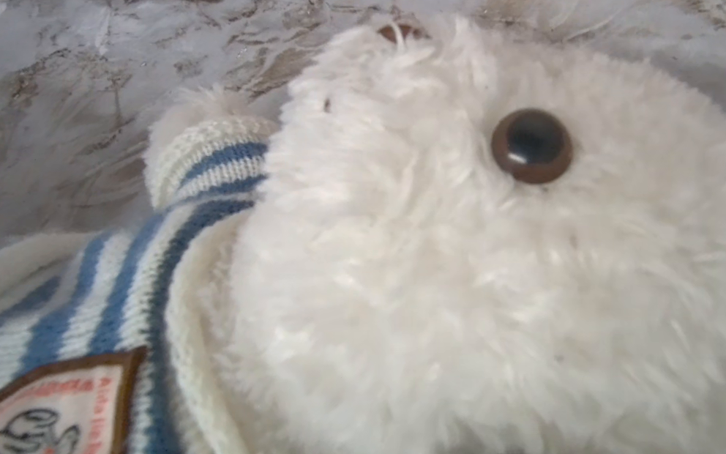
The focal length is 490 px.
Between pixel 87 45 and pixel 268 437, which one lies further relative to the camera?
pixel 87 45

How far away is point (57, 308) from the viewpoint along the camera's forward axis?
0.136 meters

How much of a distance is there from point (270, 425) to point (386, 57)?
7.4 cm

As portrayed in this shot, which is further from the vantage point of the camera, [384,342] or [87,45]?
[87,45]

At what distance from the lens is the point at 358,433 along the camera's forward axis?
0.335ft

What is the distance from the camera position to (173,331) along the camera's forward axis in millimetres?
117

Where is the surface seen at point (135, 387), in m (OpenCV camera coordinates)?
(-0.043, 0.029, 0.112)

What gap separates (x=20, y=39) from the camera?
361 mm

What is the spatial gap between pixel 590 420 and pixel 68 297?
12.4 cm

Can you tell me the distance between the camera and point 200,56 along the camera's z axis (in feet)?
0.928

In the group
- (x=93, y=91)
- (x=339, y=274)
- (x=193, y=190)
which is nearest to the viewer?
(x=339, y=274)

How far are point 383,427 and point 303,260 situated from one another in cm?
3.4

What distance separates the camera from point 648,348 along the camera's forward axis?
7.9cm

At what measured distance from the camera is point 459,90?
0.094 meters

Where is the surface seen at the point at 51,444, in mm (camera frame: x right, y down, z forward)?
(-56, 38, 112)

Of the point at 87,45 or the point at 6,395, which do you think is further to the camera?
the point at 87,45

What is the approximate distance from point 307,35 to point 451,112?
17.9 centimetres

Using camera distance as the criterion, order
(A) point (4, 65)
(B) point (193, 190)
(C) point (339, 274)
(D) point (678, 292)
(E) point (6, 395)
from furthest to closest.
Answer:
1. (A) point (4, 65)
2. (B) point (193, 190)
3. (E) point (6, 395)
4. (C) point (339, 274)
5. (D) point (678, 292)

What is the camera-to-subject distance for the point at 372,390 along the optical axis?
0.099 metres

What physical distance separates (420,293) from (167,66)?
9.70 inches

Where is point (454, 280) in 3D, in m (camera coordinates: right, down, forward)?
(0.017, 0.009, 0.090)

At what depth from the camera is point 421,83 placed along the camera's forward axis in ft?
0.318

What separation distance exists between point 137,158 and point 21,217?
73 mm
